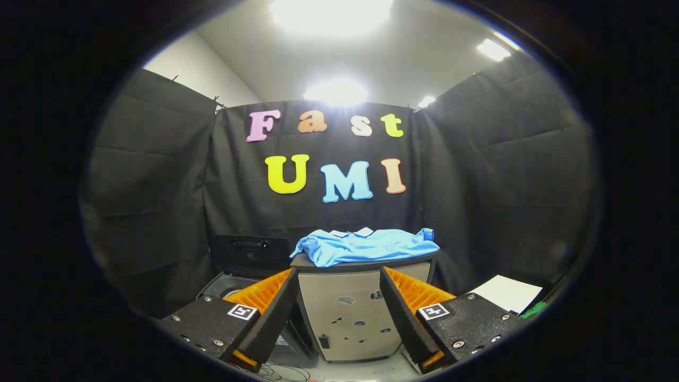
[request] Determine whether point 277,157 is positioned farther from the camera than the washing machine at 225,284.
[reply] Yes
[request] Which sits in front relative to the camera, point 257,142 or the grey cabinet at 355,308?
[reply] grey cabinet at 355,308
[request] Which of the two, the light blue shirt at 365,244 or point 480,134, is further from the camera?
[reply] point 480,134
[request] Estimate how far from the lens point 293,159 is. In metres, please. Digits only.
[reply] 1.181
[request] What's the range from the camera to point 269,247, in metres? Digits only.
[reply] 0.620
[request] How far does point 289,121 lie from the point of view of this shot, in metres? Digits only.
[reply] 1.199
